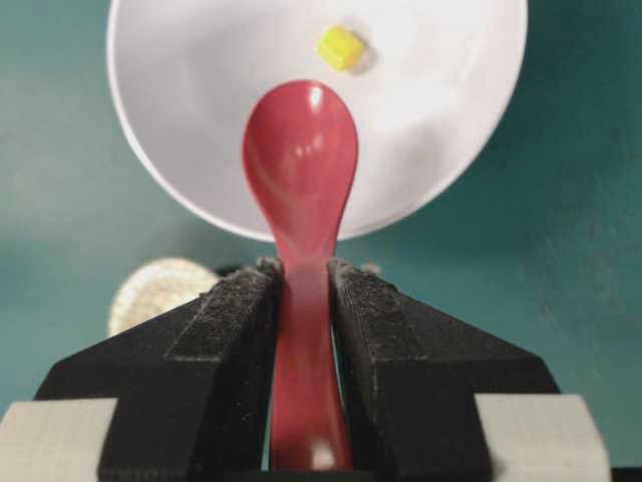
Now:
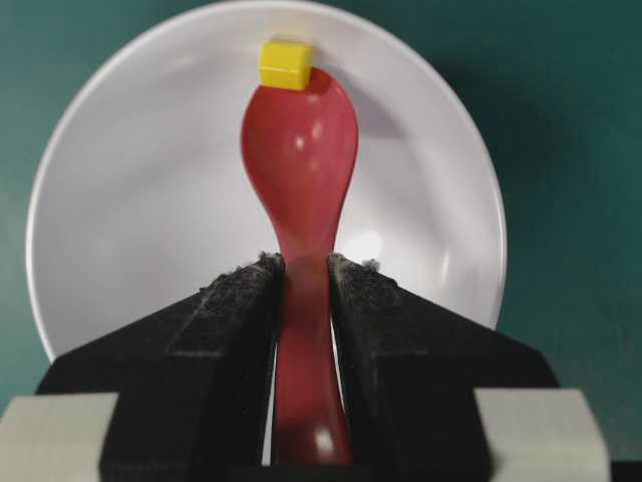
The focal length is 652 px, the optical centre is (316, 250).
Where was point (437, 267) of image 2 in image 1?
[475, 46]
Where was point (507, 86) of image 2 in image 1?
out of view
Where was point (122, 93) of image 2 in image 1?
out of view
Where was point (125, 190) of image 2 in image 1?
out of view
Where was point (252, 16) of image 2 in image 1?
out of view
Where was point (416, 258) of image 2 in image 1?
[457, 45]
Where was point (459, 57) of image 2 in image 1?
out of view
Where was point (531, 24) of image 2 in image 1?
out of view
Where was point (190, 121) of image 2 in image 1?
out of view
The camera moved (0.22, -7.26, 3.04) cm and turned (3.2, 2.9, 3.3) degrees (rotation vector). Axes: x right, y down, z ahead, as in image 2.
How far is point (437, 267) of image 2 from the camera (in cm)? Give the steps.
Match in image 1: (475, 46)
Lens distortion: small
Without the rotation = (475, 46) rotated by (-3.2, -2.9, -3.3) degrees = (428, 80)
Shift in y = 80 − 267 = -187 px
Pixels from centre = 80 − 250 = -170 px
Depth = (focal length × move down − pixels from centre × move ahead) ÷ shift = (652 × (-7.26) − (-170) × 3.04) ÷ (-187) = (-4733.52 − (-516.8)) ÷ (-187) = -4216.72 ÷ (-187) = 22.5 cm
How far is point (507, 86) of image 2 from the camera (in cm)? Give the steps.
Match in image 1: out of view, so can't triangulate
Estimated depth ≈ 25.9 cm
